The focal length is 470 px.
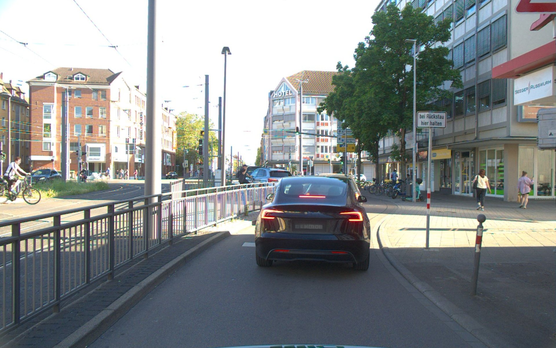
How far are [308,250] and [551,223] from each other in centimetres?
1210

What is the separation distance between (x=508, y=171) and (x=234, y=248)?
21.2 m

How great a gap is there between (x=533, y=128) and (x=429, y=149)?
8.93 meters

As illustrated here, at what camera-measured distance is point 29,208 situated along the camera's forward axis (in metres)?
17.0

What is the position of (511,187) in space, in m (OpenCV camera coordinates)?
(12.53, 0.84, 25.54)

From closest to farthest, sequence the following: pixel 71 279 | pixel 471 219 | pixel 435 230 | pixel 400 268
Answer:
1. pixel 71 279
2. pixel 400 268
3. pixel 435 230
4. pixel 471 219

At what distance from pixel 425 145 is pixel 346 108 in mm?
9008

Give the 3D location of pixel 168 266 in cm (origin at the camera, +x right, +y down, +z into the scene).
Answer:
(-171, 135, 698)

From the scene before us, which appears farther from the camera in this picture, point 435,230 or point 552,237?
point 435,230

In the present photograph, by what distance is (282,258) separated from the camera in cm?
685

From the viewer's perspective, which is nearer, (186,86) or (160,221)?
(160,221)

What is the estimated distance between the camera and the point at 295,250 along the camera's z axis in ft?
22.5

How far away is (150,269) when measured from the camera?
261 inches

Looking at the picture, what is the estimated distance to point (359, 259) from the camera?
6.94m

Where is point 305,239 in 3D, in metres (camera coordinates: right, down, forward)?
(0.34, 0.96, 6.85)

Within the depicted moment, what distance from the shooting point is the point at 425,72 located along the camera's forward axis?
2916 centimetres

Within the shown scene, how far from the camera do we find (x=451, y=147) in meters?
29.2

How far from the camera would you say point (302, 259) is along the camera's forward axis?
6782 mm

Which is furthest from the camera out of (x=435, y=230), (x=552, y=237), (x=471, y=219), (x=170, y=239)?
(x=471, y=219)

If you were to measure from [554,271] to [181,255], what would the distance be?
19.4 ft

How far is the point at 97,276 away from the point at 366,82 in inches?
1098

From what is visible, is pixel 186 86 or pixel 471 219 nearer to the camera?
pixel 471 219

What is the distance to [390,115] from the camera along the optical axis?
27.6 m
